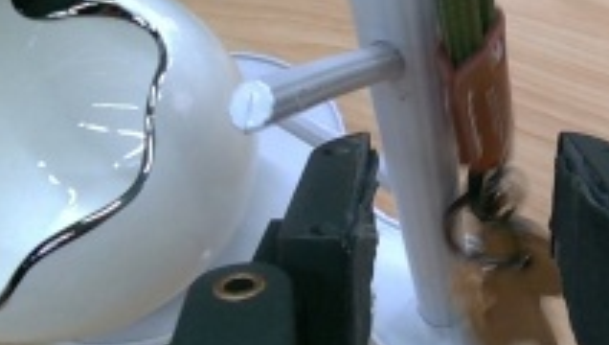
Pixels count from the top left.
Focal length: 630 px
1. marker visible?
no
2. Please report the distance between the lens and the orange tag.
11.0 cm
